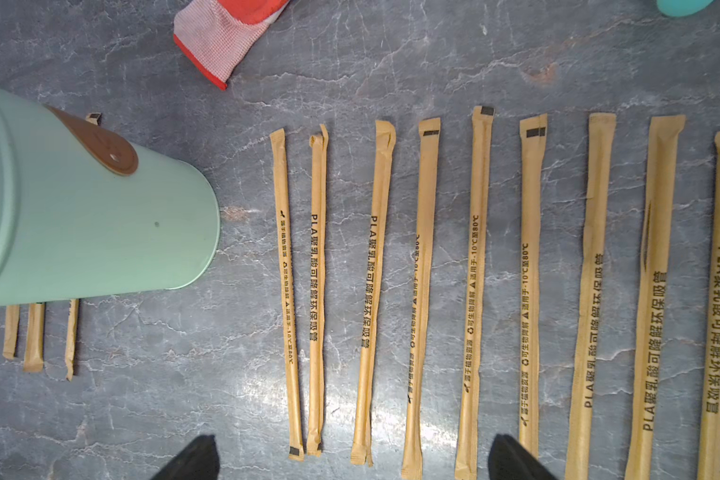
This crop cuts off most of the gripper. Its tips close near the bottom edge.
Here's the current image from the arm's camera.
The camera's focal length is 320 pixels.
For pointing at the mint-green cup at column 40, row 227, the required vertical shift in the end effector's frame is up.
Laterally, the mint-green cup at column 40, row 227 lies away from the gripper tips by 14 centimeters left.
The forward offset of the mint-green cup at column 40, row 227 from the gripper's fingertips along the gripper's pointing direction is 8 centimeters.
